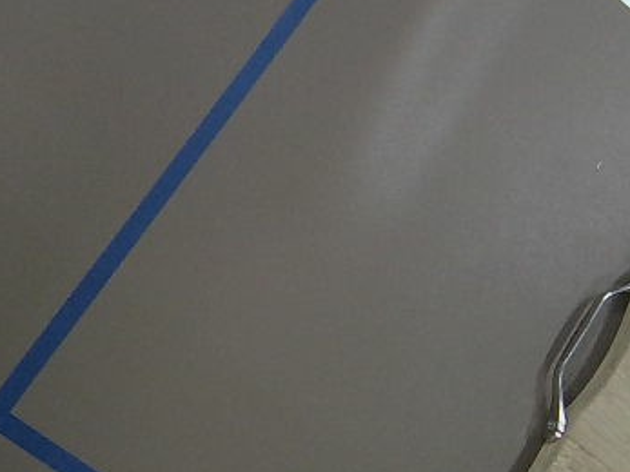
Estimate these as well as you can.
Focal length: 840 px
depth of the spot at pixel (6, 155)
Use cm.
39.1 cm
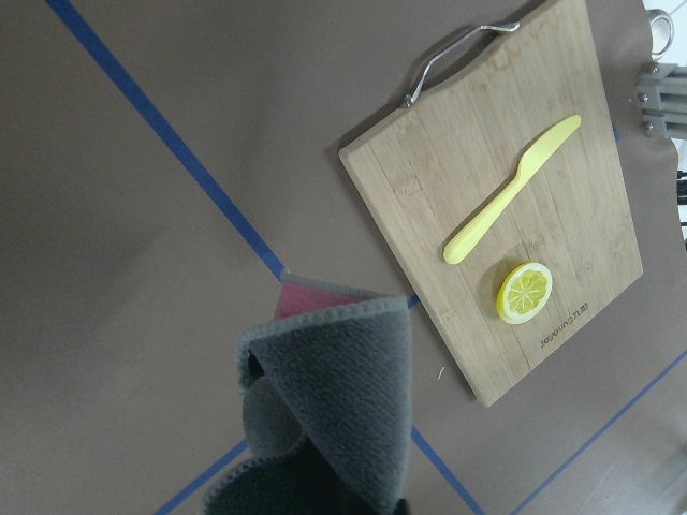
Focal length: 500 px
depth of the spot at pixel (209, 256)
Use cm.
35.6 cm
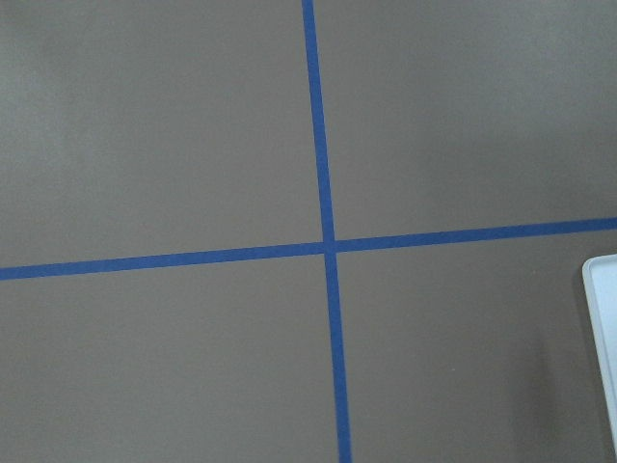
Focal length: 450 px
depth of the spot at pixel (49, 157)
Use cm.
37.3 cm
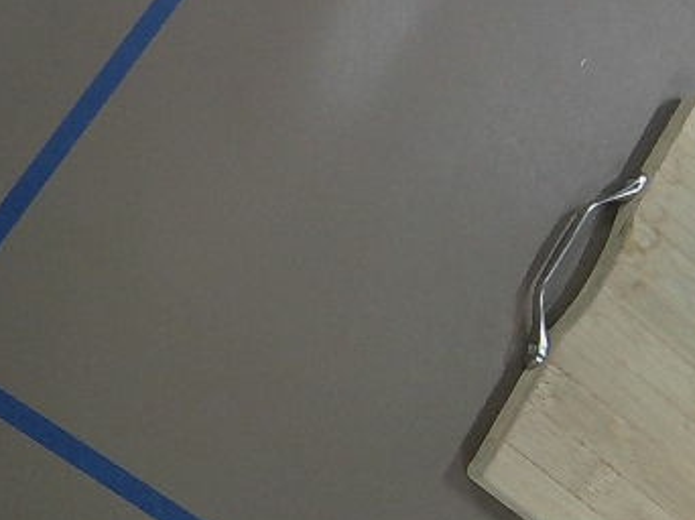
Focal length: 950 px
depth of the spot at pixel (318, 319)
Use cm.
43.2 cm
